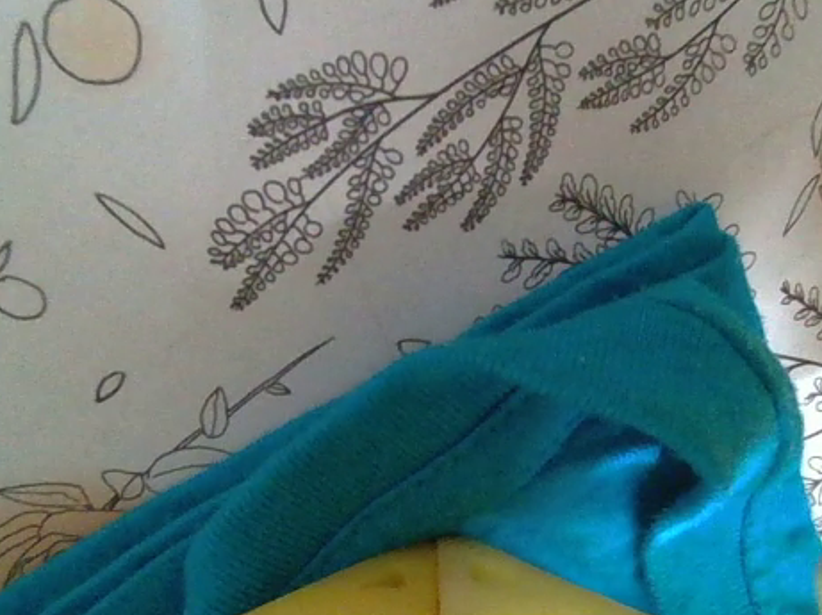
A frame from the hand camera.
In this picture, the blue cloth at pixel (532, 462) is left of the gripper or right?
right
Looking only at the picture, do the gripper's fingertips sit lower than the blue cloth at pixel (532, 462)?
yes
